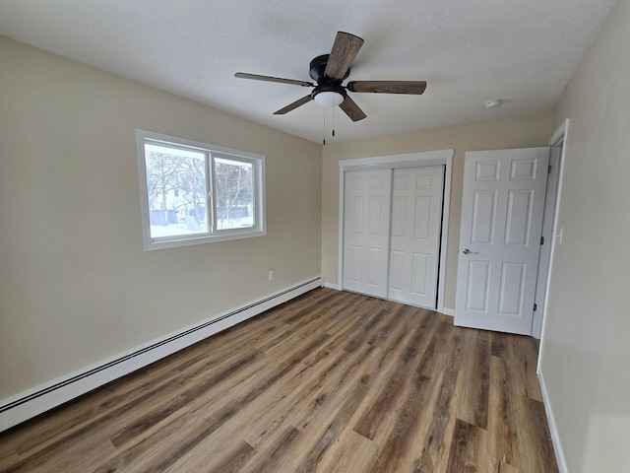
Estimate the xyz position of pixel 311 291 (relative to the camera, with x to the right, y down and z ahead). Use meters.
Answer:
(-0.06, 0.91, 4.20)

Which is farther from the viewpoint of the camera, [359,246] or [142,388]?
[359,246]

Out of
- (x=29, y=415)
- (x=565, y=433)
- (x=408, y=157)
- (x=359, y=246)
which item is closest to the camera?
(x=565, y=433)

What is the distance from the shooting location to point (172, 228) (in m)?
2.45

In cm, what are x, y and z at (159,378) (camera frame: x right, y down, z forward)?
(-128, 118, 209)

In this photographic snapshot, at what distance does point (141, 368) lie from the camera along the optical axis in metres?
2.21

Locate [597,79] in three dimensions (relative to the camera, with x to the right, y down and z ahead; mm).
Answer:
(1589, -884, 1425)

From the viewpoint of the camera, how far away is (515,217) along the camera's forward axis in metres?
2.69

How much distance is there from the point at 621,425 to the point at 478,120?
9.80ft

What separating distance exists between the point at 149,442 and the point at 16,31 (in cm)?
254

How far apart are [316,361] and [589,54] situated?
2929mm

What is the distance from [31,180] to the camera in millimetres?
1637

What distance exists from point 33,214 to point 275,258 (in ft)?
7.59

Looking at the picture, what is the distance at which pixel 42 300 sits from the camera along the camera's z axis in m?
1.72

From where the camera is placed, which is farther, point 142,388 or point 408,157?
point 408,157

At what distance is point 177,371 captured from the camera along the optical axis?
2.18 m

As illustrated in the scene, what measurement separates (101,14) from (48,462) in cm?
247

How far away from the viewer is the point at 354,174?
3.98 metres

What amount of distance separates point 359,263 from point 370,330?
1.35 meters

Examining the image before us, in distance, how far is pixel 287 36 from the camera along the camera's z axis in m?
1.52

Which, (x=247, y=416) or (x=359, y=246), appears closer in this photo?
(x=247, y=416)

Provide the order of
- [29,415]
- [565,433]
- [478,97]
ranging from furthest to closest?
[478,97] > [29,415] > [565,433]

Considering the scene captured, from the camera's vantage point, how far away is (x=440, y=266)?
3336 mm
